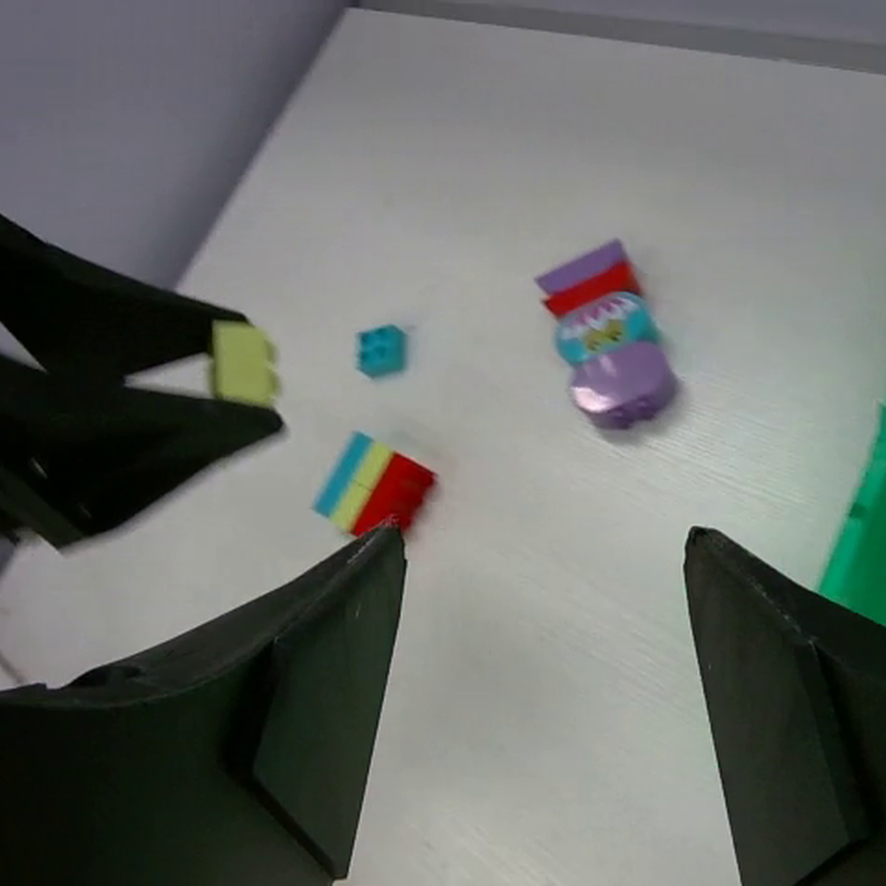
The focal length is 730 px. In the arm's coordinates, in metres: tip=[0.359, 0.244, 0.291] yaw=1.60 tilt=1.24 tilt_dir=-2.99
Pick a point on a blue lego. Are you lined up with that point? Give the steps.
Blue lego: pixel (383, 346)
Going straight down, the gripper lands at: (740, 650)
Offset right in the picture ≈ -0.236 m
Offset up in the picture ≈ 0.227 m
Picture right, in the arm's axes = (cos(yaw), sin(yaw)) = (cos(1.60), sin(1.60)) = (-0.029, 1.000)
Picture up, in the arm's axes = (-sin(yaw), cos(yaw)) = (-1.000, -0.029)
Move = offset right × picture right + offset up × picture up = -0.236 × (-0.029, 1.000) + 0.227 × (-1.000, -0.029) = (-0.220, -0.243) m
New position = tip + move = (0.359, 0.244) + (-0.220, -0.243) = (0.139, 0.001) m
Length of the move = √((-0.220)² + (-0.243)²) = 0.328 m
Lined up (within 0.02 m)? 0.328 ≥ 0.02, so no
